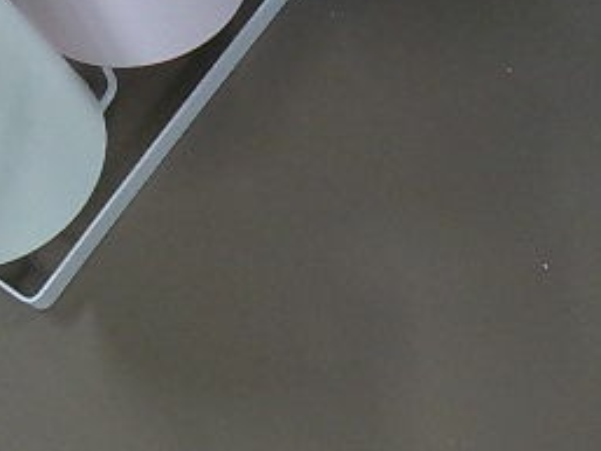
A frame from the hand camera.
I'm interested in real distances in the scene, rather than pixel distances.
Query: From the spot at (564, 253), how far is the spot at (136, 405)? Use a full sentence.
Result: Taking depth into account, the spot at (564, 253) and the spot at (136, 405) are 167 mm apart.
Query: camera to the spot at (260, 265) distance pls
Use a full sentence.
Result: The spot at (260, 265) has a depth from the camera of 408 mm.
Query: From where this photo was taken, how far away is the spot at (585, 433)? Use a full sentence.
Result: The distance between the lens and the spot at (585, 433) is 381 mm.
